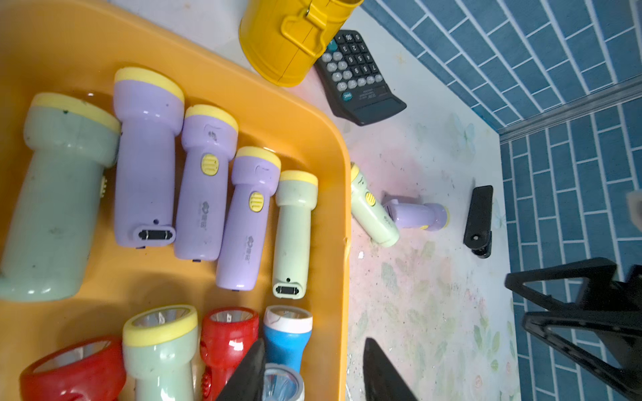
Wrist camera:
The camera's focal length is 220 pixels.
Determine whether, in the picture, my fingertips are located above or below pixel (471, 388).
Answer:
above
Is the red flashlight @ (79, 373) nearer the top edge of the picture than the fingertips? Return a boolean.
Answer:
false
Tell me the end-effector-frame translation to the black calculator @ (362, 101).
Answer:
2.7 inches right, 3.1 inches up, 11.3 inches forward
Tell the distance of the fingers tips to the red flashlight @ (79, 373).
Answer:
5.7 inches
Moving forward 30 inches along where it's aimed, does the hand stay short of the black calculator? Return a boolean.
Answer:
false
